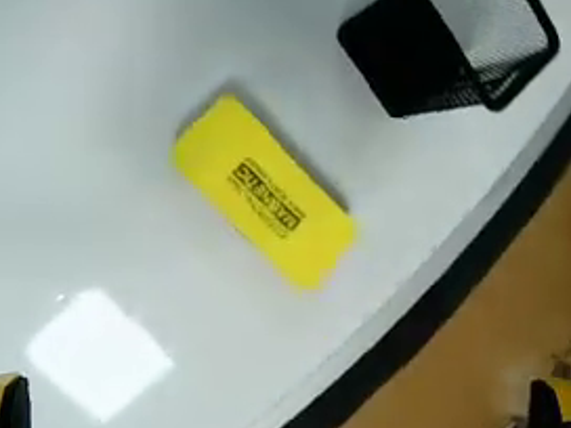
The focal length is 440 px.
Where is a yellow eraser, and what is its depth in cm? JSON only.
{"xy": [229, 154], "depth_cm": 23.3}
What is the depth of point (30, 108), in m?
0.224
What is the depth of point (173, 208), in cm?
24.9
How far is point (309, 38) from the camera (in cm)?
26.4
